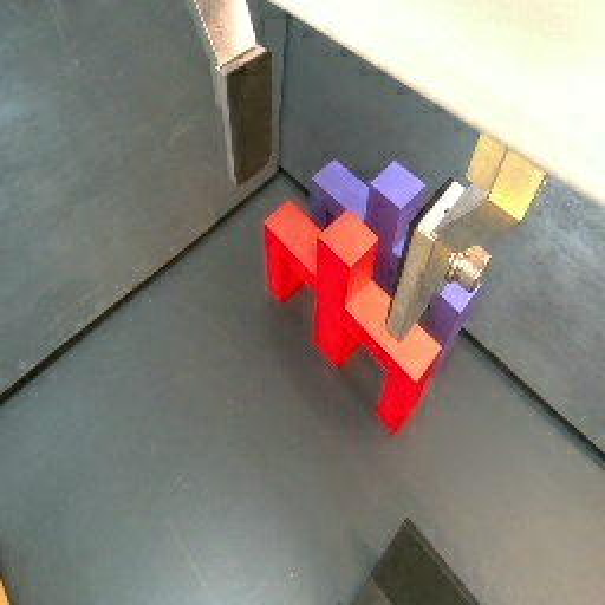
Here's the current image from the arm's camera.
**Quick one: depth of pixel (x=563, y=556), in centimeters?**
25 centimeters or so.

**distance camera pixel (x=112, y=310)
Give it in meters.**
Pixel (x=112, y=310) sits about 0.35 meters away.

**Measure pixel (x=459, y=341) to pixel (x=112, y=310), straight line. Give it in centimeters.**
Roughly 32 centimeters.

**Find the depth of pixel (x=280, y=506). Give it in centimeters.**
It's roughly 27 centimeters from the lens.

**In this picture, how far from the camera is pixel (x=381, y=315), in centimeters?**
Estimated at 26 centimeters.

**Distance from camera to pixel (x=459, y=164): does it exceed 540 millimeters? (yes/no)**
no

